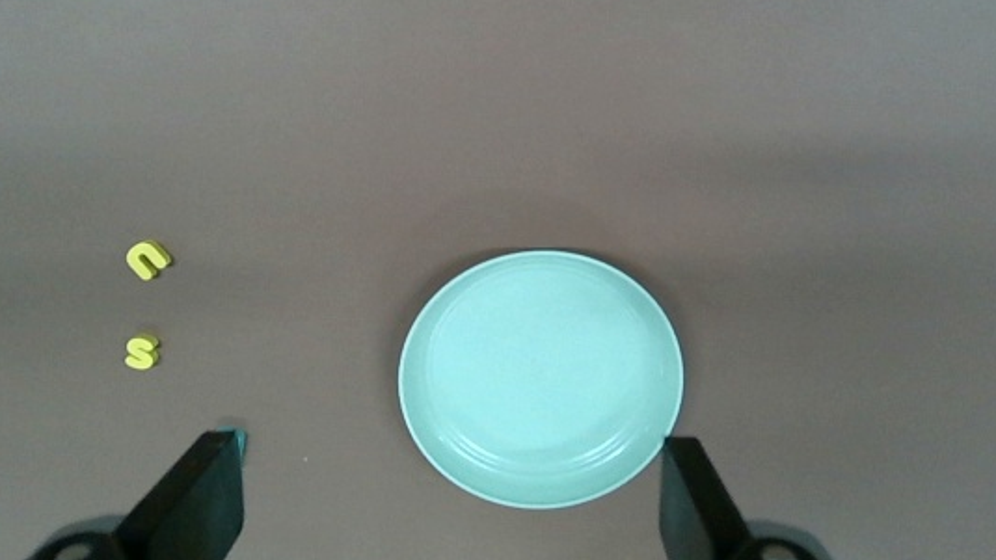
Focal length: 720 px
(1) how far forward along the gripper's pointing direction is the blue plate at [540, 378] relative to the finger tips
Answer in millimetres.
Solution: The along-axis distance from the fingertips to the blue plate at [540, 378] works out to 347 mm.
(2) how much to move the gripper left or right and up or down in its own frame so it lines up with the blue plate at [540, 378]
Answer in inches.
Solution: To line the gripper up with the blue plate at [540, 378] in its own frame, it should move 1.6 in right and 4.6 in down.
